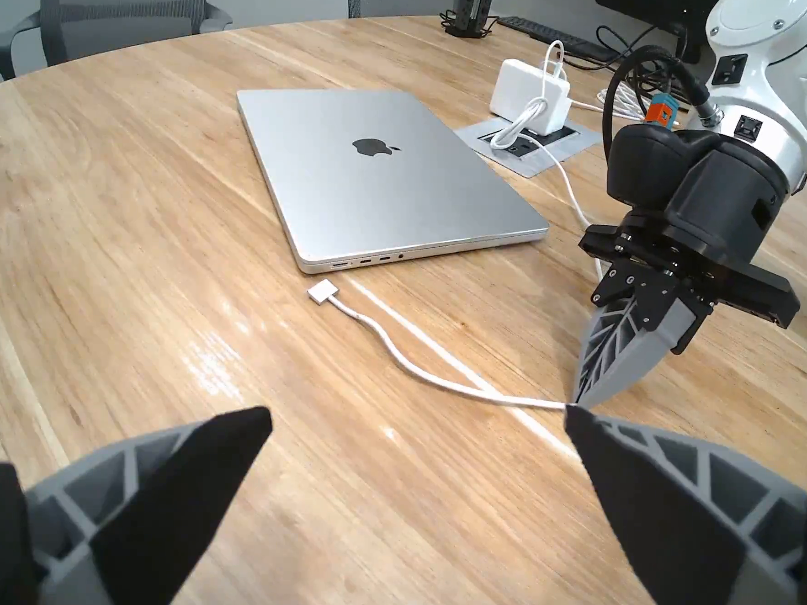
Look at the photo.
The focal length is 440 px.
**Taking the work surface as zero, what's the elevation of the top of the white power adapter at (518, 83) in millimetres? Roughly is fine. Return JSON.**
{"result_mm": 76}

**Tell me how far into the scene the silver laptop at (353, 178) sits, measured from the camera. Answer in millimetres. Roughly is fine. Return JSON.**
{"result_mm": 383}

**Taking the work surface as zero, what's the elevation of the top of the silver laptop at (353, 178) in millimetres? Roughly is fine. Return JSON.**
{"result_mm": 20}

